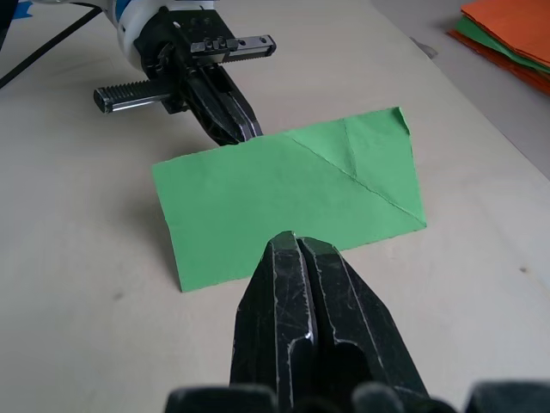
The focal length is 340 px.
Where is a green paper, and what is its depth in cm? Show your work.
Pixel: (337, 182)
Endpoints: (169, 227), (414, 166)
Size in pixels = sqrt((414 - 169)^2 + (227 - 166)^2) = 252 px
Actual size ≈ 14.7 cm
Depth = focal length * actual size / size in pixels = 340 * 14.7 / 252 = 19.8 cm
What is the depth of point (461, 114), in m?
0.264
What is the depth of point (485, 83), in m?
0.285
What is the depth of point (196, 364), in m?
0.162
